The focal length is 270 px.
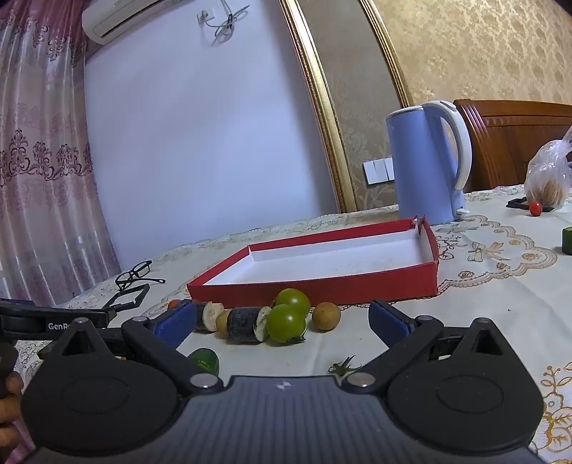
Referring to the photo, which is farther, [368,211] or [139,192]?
[139,192]

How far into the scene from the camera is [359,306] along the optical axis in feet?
0.835

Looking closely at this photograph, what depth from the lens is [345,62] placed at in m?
0.907

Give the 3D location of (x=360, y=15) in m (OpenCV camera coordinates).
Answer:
(0.342, -0.986, 0.835)

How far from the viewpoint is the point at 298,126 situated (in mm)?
1068

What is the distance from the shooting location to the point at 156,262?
784mm

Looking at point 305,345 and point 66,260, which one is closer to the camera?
point 305,345

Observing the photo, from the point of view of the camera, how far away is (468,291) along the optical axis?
8.22 inches

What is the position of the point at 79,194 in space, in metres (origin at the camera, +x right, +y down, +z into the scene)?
(-1.099, -0.238, 1.120)

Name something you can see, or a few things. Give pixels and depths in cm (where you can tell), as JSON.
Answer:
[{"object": "plastic bag", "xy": [546, 178]}, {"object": "red tomato", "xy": [534, 207]}, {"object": "shallow red box", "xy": [322, 286], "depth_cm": 26.4}, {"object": "blue kettle", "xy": [425, 164], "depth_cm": 43.2}, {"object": "green fruit", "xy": [203, 359], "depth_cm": 18.8}]

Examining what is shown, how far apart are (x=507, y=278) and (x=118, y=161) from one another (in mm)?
1555

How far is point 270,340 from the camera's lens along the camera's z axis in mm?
235

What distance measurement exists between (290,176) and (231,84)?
514 millimetres

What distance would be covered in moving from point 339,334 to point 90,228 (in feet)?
4.822

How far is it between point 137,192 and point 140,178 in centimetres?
7.8

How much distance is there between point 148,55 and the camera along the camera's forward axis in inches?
41.48

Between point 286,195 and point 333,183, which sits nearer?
point 333,183

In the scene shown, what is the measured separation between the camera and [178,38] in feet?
3.348
